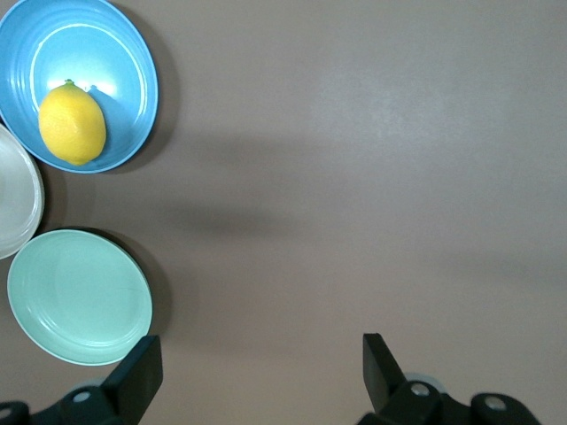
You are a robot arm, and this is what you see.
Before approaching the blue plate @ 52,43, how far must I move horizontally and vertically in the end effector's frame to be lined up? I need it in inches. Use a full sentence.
In the gripper frame, pointing the fingers straight at the blue plate @ 52,43 calls for a shift of 10.1 in left and 9.0 in up.
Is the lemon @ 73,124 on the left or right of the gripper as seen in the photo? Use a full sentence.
To center on the lemon @ 73,124, the arm must translate left.
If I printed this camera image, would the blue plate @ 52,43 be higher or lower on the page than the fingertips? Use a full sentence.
The blue plate @ 52,43 is higher in the camera image.
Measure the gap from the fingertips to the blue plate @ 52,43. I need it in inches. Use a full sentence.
The separation between the fingertips and the blue plate @ 52,43 measures 17.0 in.
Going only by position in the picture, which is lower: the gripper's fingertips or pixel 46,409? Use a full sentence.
In the picture, pixel 46,409 appears lower than the gripper's fingertips.
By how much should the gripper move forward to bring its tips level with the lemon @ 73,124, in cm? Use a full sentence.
The forward offset of the lemon @ 73,124 from the gripper's fingertips along the gripper's axis is 21.5 cm.
